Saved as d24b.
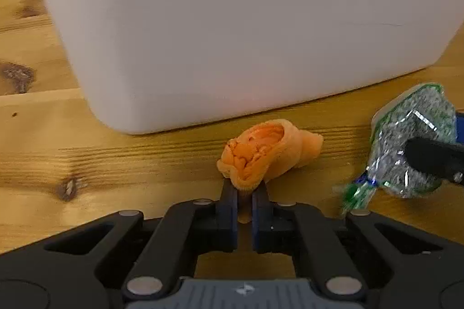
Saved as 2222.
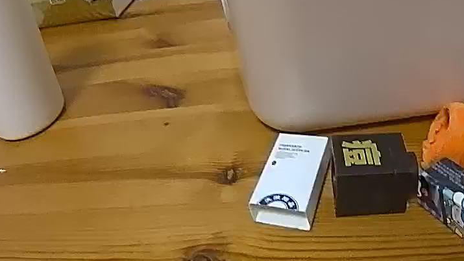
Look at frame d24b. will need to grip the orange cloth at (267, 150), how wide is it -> Roughly 2.6 centimeters.
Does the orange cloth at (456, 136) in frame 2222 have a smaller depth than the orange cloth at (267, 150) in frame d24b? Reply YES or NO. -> NO.
